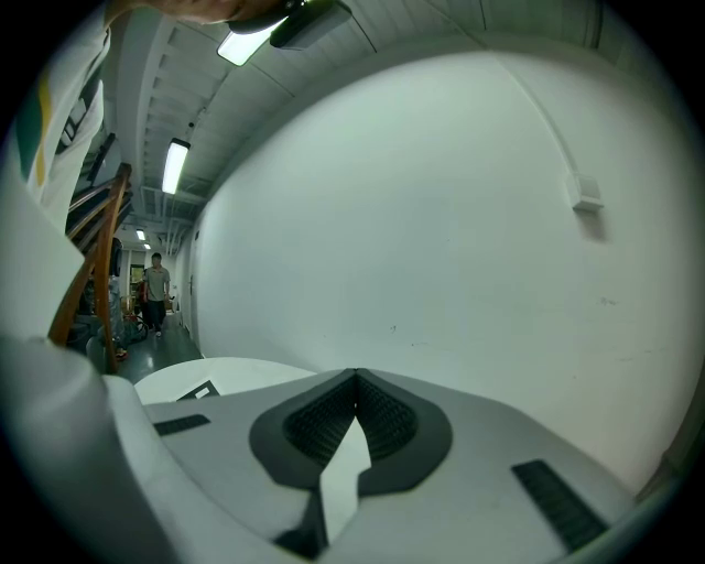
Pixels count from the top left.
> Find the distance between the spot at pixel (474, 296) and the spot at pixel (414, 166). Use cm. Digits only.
40.4
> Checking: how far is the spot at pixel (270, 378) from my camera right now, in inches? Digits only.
19.2
